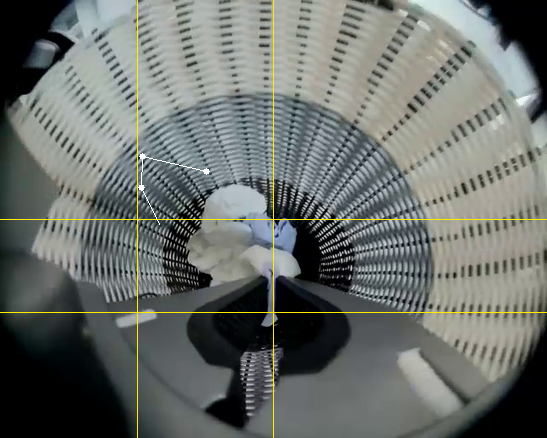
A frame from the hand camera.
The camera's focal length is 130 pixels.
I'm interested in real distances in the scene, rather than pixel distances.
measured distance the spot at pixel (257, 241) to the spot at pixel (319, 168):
16.5 cm
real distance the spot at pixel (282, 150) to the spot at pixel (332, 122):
8.0 cm
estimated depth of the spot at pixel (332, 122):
12.6 cm
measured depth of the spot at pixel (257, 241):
23.8 cm
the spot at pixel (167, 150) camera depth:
14.0 cm
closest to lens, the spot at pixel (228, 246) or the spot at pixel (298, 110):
The spot at pixel (298, 110)
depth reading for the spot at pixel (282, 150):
18.3 cm
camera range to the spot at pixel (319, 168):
18.6 cm
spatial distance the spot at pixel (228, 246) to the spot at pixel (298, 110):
25.4 cm
